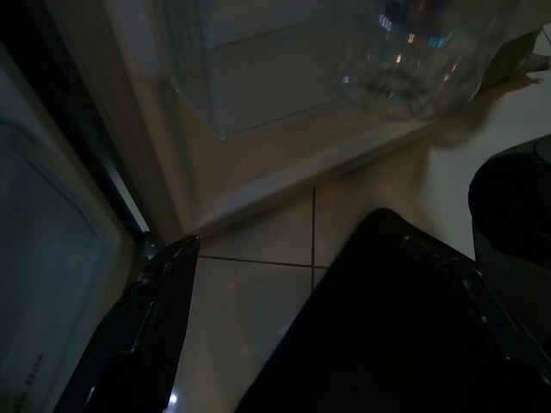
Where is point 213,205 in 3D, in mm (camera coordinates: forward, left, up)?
(454, 83, 2)

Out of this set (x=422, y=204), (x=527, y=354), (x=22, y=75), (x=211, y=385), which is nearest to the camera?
(x=527, y=354)

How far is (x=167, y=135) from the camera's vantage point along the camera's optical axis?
0.311 metres

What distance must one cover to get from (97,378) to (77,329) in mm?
385

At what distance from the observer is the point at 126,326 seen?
69 mm

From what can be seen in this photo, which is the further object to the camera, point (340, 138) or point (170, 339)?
point (340, 138)

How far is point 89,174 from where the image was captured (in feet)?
1.167

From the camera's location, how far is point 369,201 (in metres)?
0.604

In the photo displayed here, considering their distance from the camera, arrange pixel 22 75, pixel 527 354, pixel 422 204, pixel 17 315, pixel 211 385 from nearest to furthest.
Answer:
1. pixel 527 354
2. pixel 22 75
3. pixel 17 315
4. pixel 211 385
5. pixel 422 204

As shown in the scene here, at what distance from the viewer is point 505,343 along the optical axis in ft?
0.211

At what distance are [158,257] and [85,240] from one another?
0.367 meters

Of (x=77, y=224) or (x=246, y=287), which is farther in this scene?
(x=246, y=287)

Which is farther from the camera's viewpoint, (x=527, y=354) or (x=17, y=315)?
(x=17, y=315)

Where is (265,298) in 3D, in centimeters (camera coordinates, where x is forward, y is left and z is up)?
(50.3, 1.7, -13.4)

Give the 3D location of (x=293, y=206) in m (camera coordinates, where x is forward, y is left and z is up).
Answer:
(0.591, -0.028, 0.001)

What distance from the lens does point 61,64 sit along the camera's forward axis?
23.6 cm

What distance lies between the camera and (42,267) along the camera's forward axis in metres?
0.343

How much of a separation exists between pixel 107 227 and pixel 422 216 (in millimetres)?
493

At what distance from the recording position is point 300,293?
0.512 metres

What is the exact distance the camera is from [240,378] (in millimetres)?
443

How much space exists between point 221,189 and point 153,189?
0.324 feet

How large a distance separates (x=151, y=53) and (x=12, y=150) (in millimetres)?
151
